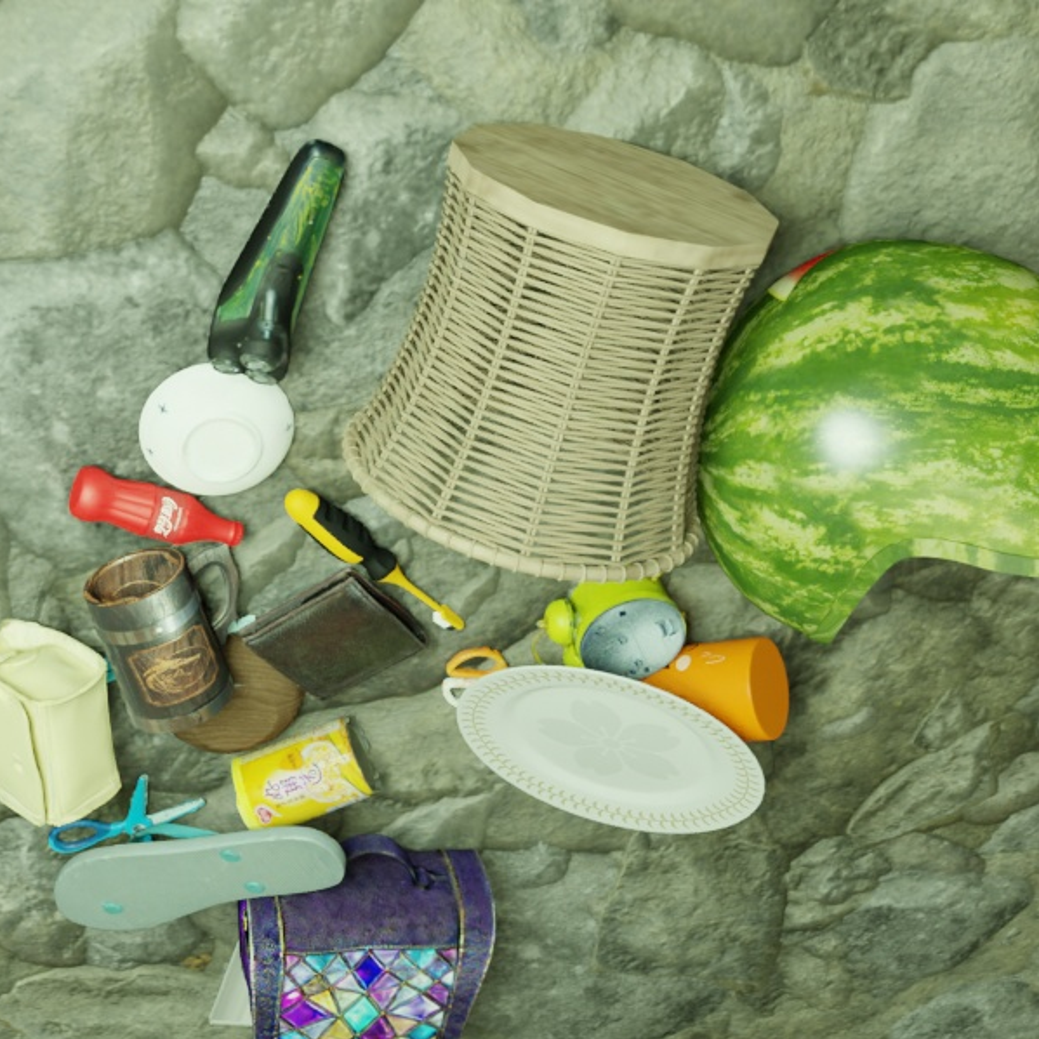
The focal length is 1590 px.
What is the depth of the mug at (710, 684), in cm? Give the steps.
Opposite edges: (643, 681), (787, 681)
Actual size parallel to the image plane ~ 11.2 cm
Size in pixels = 787 - 643 = 144 px
Distance = focal length * actual size / size in pixels = 1590 * 11.2 / 144 = 123.7 cm
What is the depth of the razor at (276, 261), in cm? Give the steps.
Opposite edges: (320, 140), (250, 377)
Actual size parallel to the image plane ~ 14.9 cm
Size in pixels = sqrt((320 - 250)**2 + (377 - 140)**2) = 247 px
Distance = focal length * actual size / size in pixels = 1590 * 14.9 / 247 = 95.9 cm
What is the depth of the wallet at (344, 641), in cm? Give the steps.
Opposite edges: (272, 667), (398, 602)
Actual size parallel to the image plane ~ 10.5 cm
Size in pixels = sqrt((398 - 272)**2 + (667 - 602)**2) = 142 px
Distance = focal length * actual size / size in pixels = 1590 * 10.5 / 142 = 117.6 cm
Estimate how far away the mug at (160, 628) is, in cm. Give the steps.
Opposite edges: (160, 547), (160, 733)
Actual size parallel to the image plane ~ 13.2 cm
Size in pixels = 733 - 547 = 186 px
Distance = focal length * actual size / size in pixels = 1590 * 13.2 / 186 = 112.8 cm
